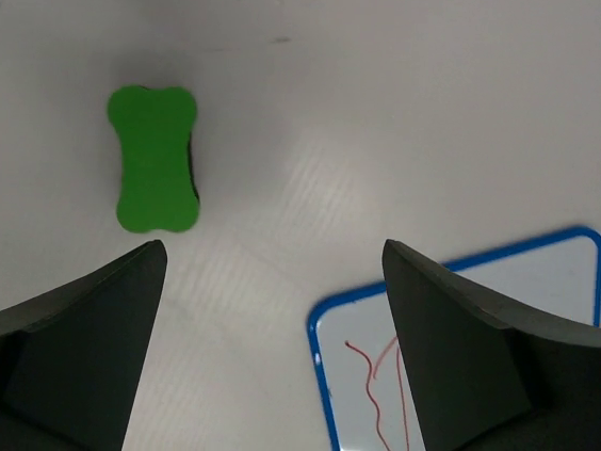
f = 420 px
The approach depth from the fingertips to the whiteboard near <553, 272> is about 5.3 centimeters.
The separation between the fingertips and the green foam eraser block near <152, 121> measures 8.8 centimeters.
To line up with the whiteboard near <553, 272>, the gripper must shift right.
